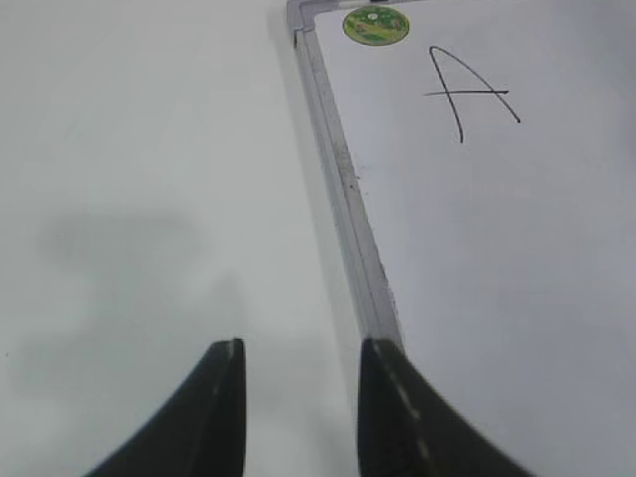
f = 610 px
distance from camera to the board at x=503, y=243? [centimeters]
41.5 centimeters
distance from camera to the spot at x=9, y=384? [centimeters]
36.2 centimeters
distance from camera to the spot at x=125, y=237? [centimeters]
42.8 centimeters
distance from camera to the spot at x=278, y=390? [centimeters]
36.2 centimeters
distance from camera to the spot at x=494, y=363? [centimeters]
36.4 centimeters
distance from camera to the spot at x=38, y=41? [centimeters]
56.3 centimeters
